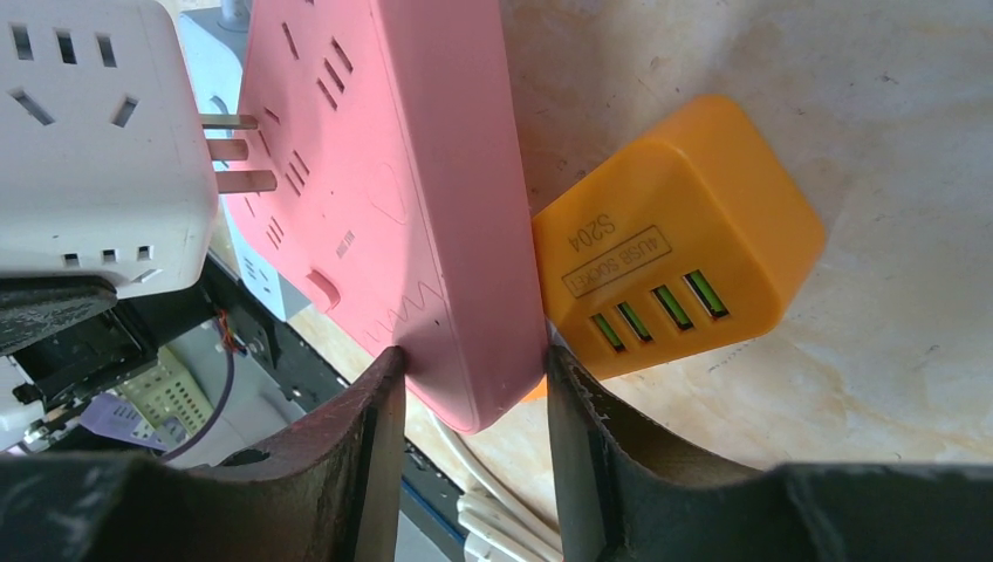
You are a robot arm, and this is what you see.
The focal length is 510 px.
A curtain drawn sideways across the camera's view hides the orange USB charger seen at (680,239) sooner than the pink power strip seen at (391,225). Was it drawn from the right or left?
right

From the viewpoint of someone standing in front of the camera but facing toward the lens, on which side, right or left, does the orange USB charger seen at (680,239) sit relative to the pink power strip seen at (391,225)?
left

